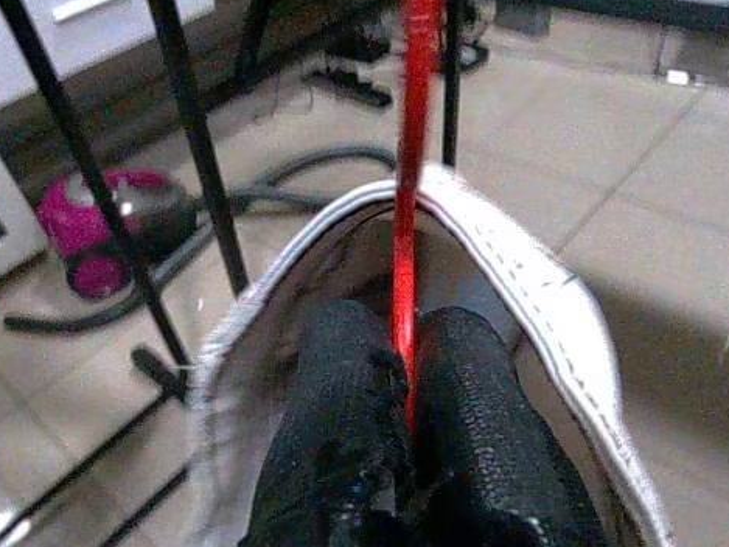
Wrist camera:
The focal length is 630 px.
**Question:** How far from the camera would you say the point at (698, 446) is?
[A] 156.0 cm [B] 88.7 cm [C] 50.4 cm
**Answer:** B

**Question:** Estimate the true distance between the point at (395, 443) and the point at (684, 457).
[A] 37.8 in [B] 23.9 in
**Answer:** A

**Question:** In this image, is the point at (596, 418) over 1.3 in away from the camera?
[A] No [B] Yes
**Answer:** B

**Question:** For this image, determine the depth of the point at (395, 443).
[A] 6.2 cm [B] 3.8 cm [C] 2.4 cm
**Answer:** A

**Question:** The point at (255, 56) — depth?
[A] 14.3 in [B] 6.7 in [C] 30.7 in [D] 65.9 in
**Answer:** C

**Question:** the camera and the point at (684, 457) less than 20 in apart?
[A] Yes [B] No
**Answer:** B

